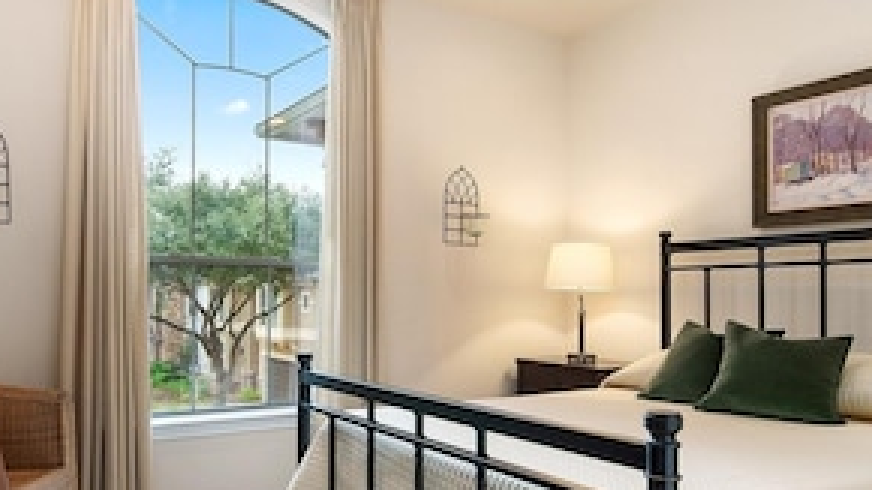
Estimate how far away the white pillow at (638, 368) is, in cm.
320.1
